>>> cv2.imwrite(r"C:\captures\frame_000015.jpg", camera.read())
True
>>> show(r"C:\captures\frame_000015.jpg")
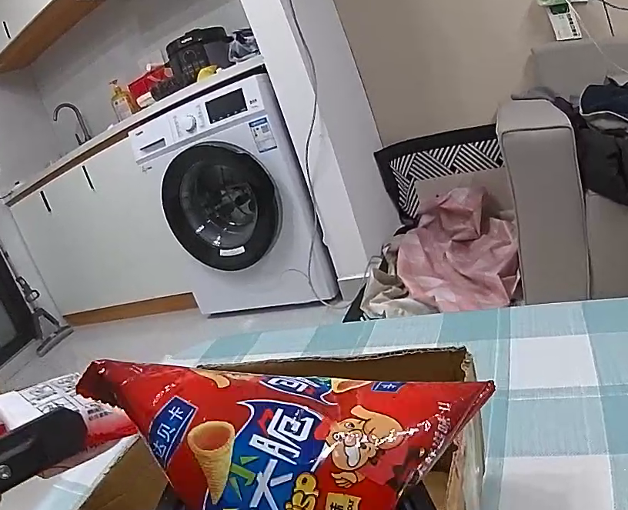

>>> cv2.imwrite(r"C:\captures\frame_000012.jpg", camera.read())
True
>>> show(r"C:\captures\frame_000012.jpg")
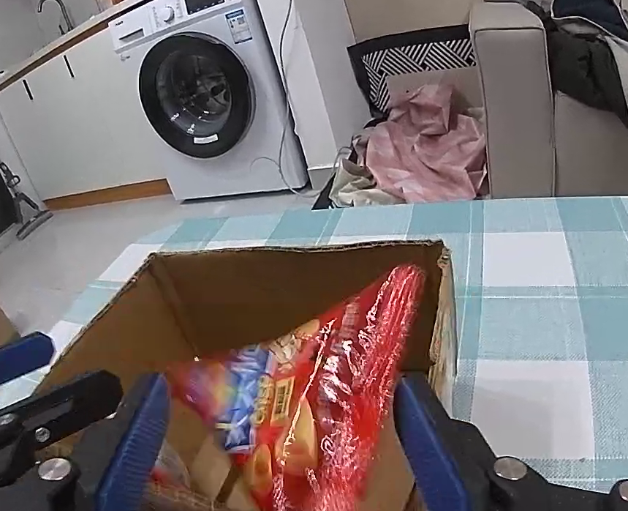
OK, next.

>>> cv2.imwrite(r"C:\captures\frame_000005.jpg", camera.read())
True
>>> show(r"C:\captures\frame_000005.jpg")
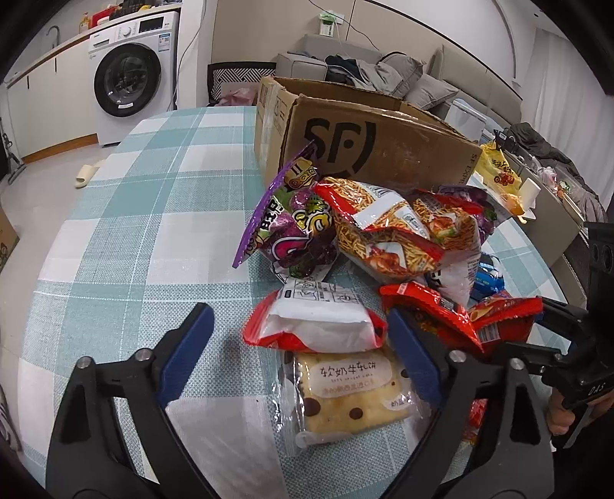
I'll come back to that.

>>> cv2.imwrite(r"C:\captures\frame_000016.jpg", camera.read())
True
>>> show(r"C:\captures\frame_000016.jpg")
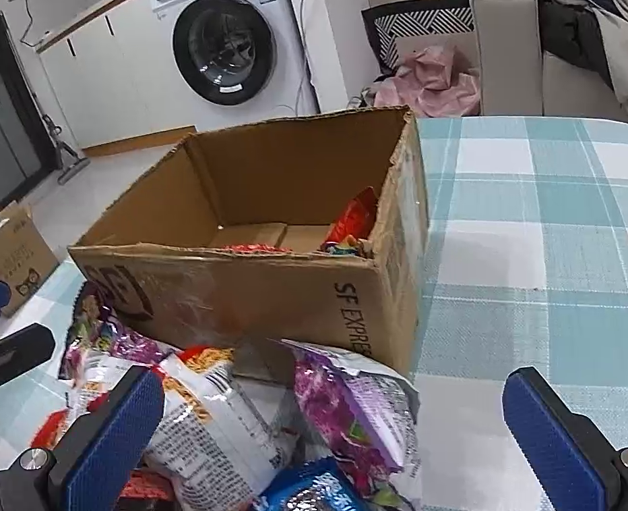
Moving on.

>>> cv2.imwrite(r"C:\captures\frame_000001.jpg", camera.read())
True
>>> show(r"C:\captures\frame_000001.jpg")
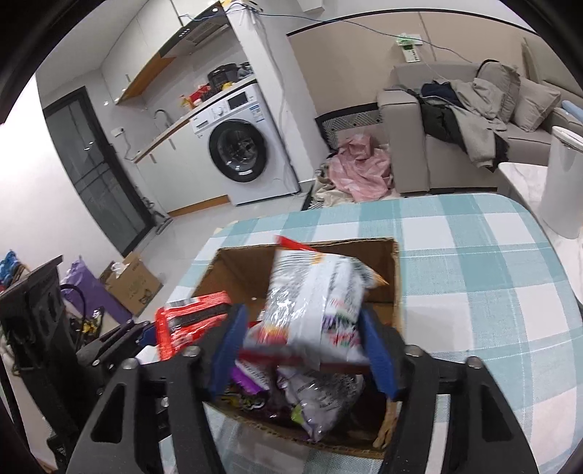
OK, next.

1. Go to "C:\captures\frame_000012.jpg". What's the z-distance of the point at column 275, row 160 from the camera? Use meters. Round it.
2.2
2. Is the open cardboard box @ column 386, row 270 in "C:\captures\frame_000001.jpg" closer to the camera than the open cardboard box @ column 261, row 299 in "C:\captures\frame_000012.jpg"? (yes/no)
yes
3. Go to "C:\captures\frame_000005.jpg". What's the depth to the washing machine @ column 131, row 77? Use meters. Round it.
1.2
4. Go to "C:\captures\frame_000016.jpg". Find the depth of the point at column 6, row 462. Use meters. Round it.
0.3
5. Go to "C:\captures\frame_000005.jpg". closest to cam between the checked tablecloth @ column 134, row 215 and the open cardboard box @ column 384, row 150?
open cardboard box
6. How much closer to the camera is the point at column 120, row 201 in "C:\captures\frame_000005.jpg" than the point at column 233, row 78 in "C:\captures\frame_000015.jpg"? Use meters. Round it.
1.7
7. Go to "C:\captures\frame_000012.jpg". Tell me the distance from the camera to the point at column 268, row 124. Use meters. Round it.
2.1
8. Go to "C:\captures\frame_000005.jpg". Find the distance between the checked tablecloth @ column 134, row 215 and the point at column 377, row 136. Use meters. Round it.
0.3
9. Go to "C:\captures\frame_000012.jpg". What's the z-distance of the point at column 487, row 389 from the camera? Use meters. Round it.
0.3
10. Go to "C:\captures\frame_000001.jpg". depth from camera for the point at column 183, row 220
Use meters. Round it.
2.6
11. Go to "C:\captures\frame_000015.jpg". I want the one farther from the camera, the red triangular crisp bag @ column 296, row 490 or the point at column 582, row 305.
point at column 582, row 305
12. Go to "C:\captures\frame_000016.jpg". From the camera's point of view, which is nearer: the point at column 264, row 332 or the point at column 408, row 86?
point at column 264, row 332
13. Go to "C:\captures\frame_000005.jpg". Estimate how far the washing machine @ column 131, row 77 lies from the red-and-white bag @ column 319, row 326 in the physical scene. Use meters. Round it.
2.2
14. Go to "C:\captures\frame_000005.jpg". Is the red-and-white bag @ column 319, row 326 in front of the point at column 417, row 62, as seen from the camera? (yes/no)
yes
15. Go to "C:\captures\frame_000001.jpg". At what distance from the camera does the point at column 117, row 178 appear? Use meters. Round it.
2.1
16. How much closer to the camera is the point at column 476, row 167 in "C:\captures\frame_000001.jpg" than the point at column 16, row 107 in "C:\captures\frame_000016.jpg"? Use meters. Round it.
1.3
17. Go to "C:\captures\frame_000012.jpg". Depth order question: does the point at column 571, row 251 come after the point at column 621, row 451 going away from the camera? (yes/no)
yes
